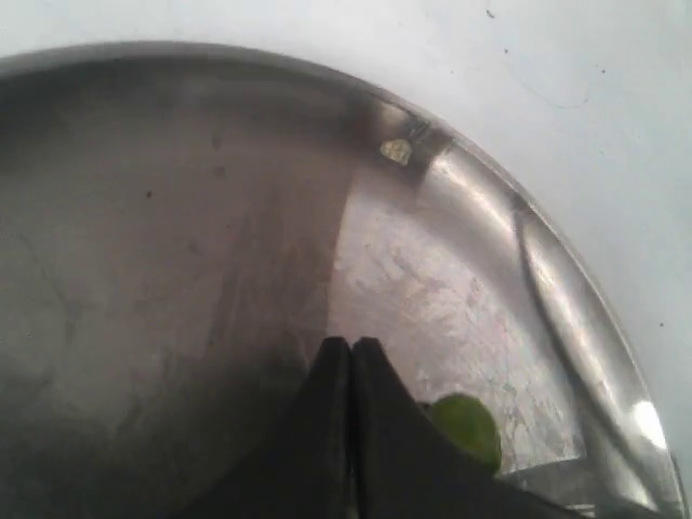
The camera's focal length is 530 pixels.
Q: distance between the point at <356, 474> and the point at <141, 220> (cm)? 6.8 cm
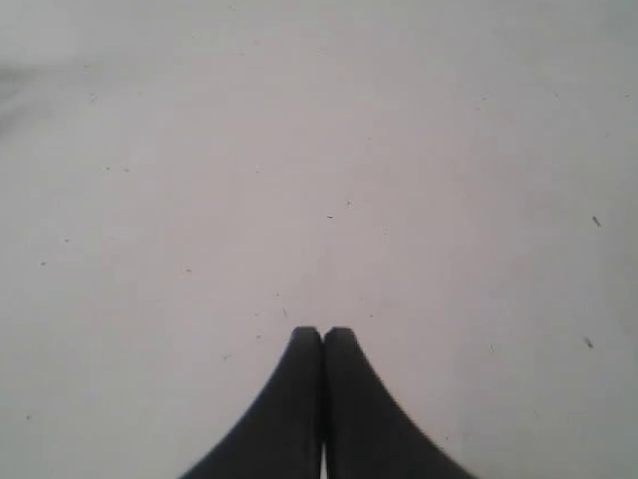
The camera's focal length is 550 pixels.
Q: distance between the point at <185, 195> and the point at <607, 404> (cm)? 25.1 cm
